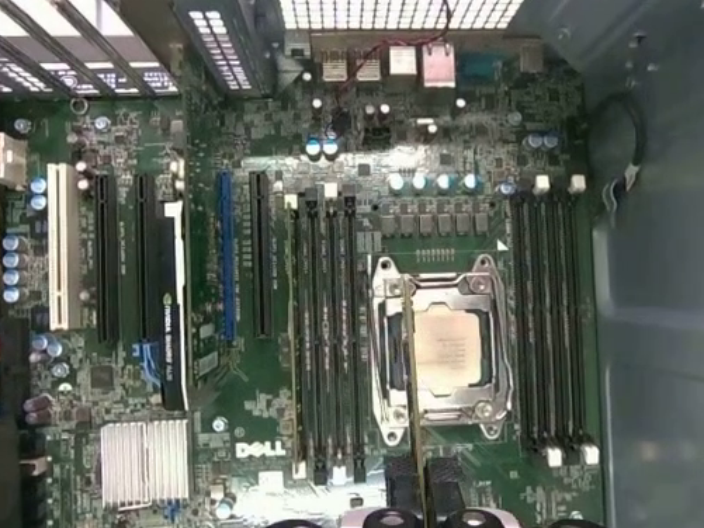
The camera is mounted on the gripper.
[request] Guess how far the CPU socket located at <444, 347> is from the lens.
[reply] 0.299 metres.
[request] Pick the nearer of the surface at <236, 363> and the surface at <533, 14>.
[reply] The surface at <533, 14>.
[request] What depth does the camera see the surface at <52, 256> at?
[reply] 0.291 metres.
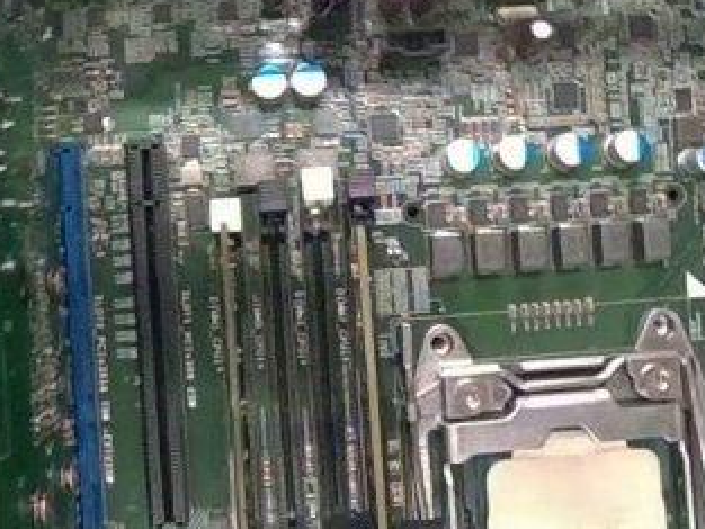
[request] Guess how far the large green motherboard located at <559, 115> is from the lens.
[reply] 0.222 metres.
[request] Pick the nearer of the surface at <43, 388> and the surface at <456, 219>.
[reply] The surface at <43, 388>.
[request] What depth does the camera see the surface at <388, 46> at?
[reply] 0.208 metres.
